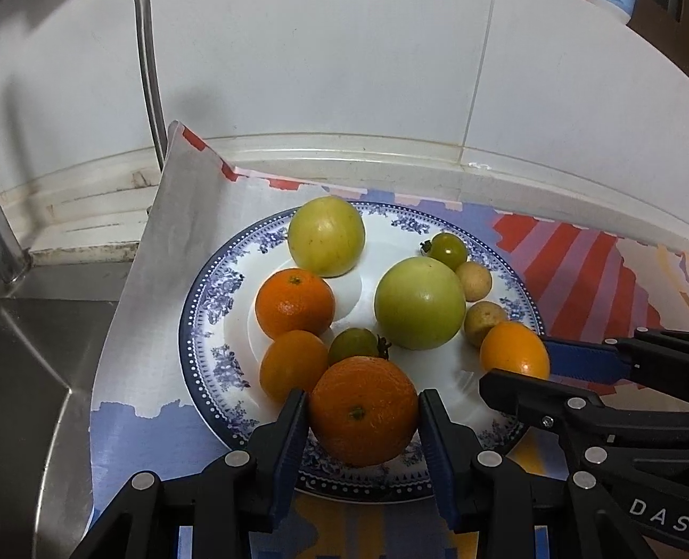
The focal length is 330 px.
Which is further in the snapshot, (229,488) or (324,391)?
(324,391)

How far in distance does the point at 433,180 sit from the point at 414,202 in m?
0.03

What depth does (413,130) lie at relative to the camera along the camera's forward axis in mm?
260

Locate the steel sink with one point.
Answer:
(9, 378)

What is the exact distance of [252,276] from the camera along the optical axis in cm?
20.7

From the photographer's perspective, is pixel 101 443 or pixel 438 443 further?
pixel 101 443

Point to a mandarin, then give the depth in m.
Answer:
(294, 302), 0.159 m

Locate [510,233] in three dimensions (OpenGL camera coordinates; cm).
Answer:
(15.1, 4.6, -27.2)

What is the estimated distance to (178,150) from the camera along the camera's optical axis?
0.589 ft

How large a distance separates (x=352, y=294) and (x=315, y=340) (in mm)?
63

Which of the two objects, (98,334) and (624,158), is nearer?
(98,334)

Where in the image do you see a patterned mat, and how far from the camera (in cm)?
(596, 272), 24.9 cm

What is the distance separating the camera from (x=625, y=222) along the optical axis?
0.916ft

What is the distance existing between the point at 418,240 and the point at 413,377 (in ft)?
0.39

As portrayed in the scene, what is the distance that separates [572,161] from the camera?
0.852 ft

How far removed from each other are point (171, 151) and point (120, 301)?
95 mm

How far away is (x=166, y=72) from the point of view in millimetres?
214

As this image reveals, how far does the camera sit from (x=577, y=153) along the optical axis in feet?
0.83

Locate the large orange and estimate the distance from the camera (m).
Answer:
(362, 410), 0.097 m

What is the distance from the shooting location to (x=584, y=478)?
5.4 centimetres

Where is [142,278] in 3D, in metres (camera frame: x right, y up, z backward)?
(-0.118, 0.003, -0.165)
